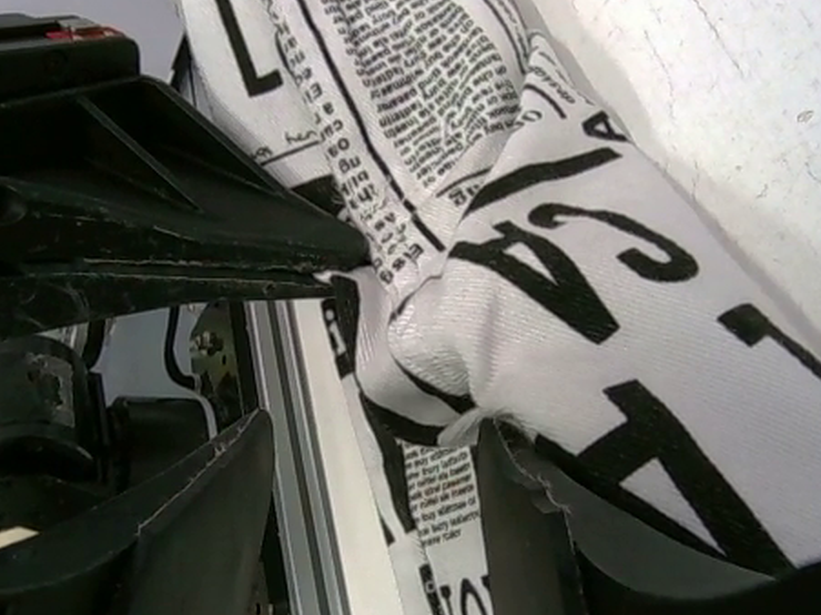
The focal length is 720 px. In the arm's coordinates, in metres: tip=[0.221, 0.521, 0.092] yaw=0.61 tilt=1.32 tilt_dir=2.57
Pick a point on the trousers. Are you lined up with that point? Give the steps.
Trousers: pixel (623, 292)
Spot straight below the gripper: (447, 440)
Offset right in the picture ≈ 0.043 m
Offset up in the picture ≈ 0.026 m
Picture right, in the arm's axes = (cos(yaw), sin(yaw)) = (cos(0.61), sin(0.61)) = (0.820, 0.573)
Picture up, in the arm's axes = (-sin(yaw), cos(yaw)) = (-0.573, 0.820)
Move = offset right × picture right + offset up × picture up = 0.043 × (0.820, 0.573) + 0.026 × (-0.573, 0.820) = (0.020, 0.046) m
Target = tip + move = (0.221, 0.521) + (0.020, 0.046) = (0.241, 0.567) m
Distance to move = √(0.020² + 0.046²) = 0.050 m
Lined up (within 0.02 m)? 0.050 ≥ 0.02, so no
